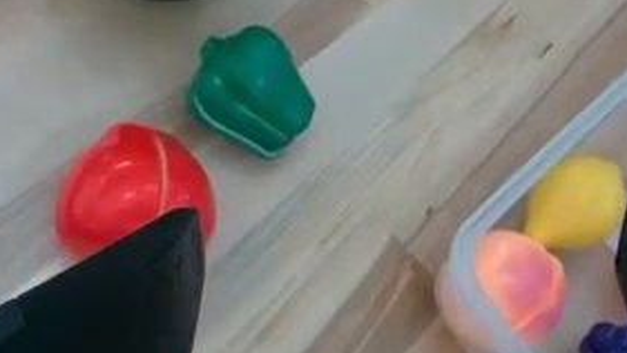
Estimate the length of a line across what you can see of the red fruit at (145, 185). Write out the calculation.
Actual span ≈ 5.4 cm
Edge pixels: (61, 195), (208, 179)
Span in pixels = √((208 − 61)² + (195 − 179)²) = 148 px
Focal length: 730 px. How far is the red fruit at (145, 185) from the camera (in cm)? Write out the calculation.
Depth = focal length × actual span ÷ span in pixels = 730 × 5.4 ÷ 148 = 26.6 cm
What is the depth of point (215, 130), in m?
0.32
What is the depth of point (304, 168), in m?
0.34
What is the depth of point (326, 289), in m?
0.32
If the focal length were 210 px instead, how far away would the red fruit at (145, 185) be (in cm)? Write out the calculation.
Depth = focal length × actual span ÷ span in pixels = 210 × 5.4 ÷ 148 = 7.7 cm
